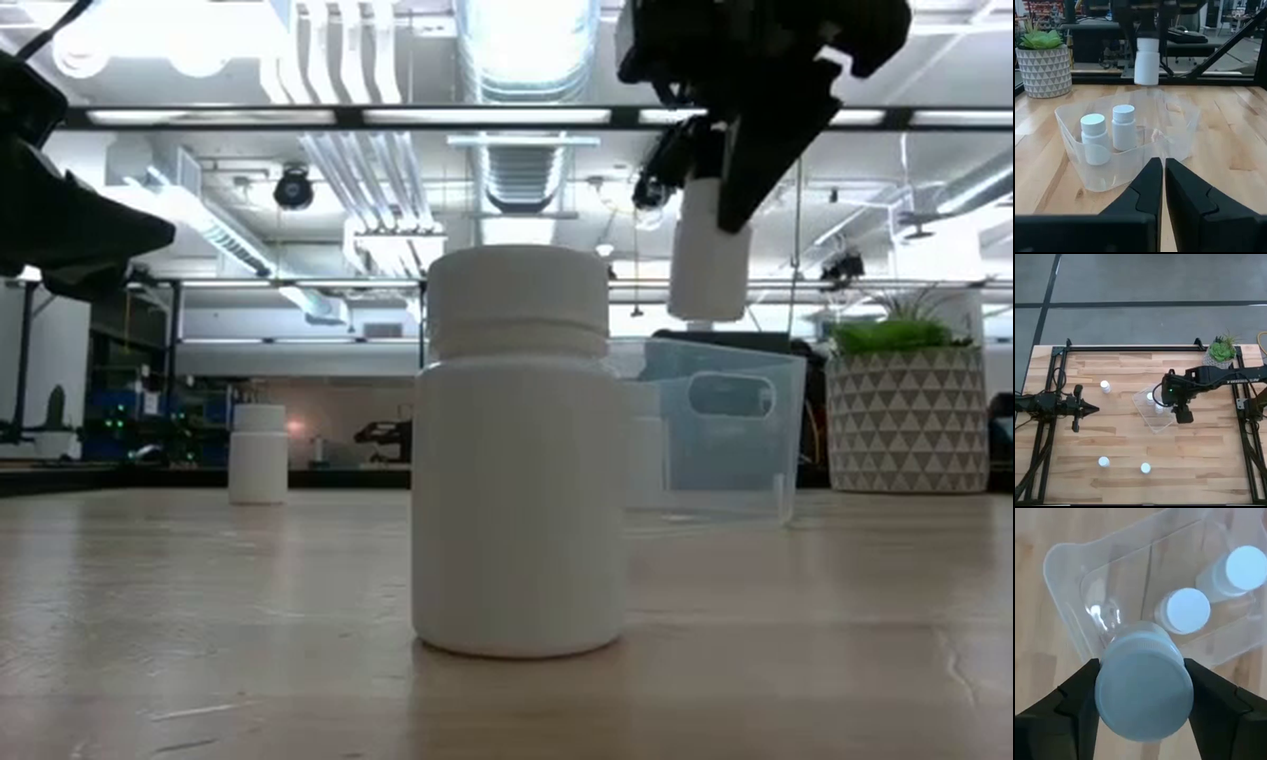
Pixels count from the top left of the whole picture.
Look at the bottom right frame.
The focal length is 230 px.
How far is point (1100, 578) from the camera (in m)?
0.26
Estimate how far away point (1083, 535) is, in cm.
26.0
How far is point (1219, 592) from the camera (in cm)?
21.0
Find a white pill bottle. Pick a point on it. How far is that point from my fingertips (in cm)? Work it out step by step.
Where the fingertips would meet: pixel (1147, 672), depth ~ 10.9 cm
White pill bottle: pixel (1143, 683), depth ~ 8.2 cm
Forward = object depth - fingertip depth = 8.2 - 10.9 = -2.7 cm
Right of the fingertips ~ -0.4 cm
Down from the fingertips ~ 0.0 cm
Total distance = sqrt(forward**2 + right**2 + down**2) = sqrt((-2.7)**2 + (-0.4)**2 + 0.0**2) = 2.7 cm
